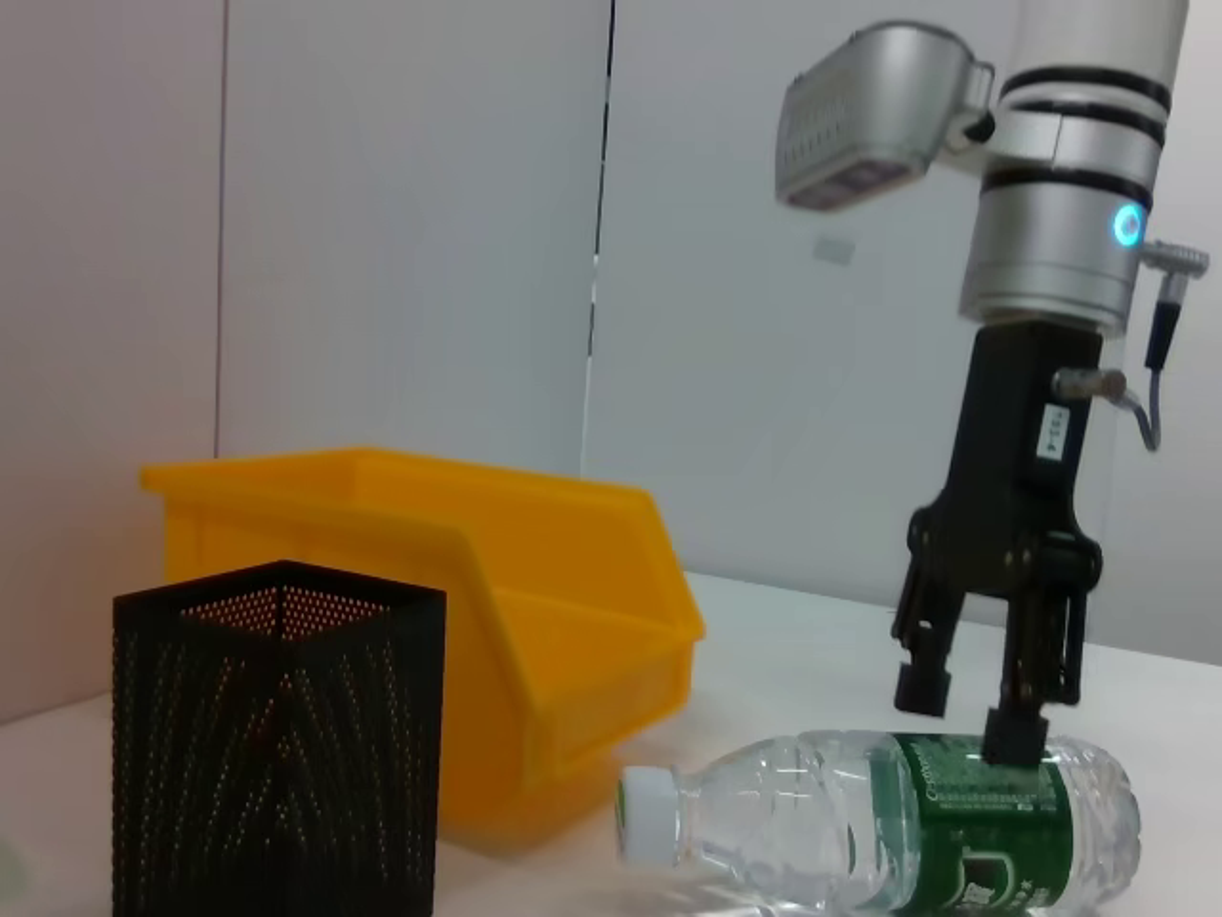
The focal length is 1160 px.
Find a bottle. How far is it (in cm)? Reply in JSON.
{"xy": [863, 822], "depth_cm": 39.1}
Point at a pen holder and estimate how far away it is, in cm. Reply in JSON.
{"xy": [277, 686], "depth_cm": 31.4}
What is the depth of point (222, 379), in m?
0.615
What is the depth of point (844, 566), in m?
0.889
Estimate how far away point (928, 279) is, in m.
0.853
